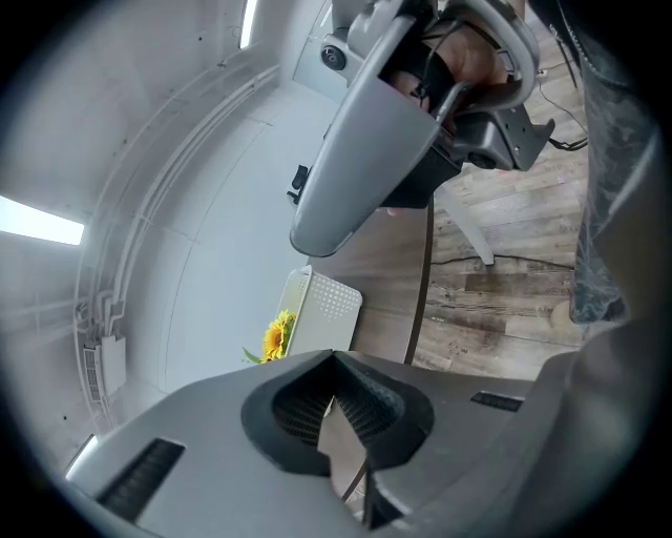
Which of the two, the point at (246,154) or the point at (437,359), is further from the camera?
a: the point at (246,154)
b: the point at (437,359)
a
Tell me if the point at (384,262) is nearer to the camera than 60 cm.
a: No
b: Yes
b
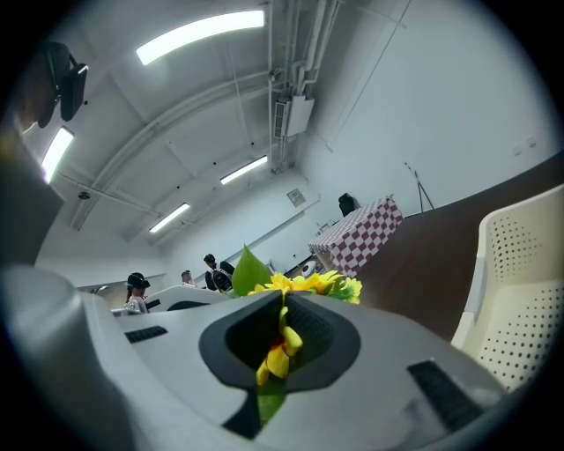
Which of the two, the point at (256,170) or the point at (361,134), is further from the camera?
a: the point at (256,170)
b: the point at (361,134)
a
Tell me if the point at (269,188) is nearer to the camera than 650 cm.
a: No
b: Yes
b
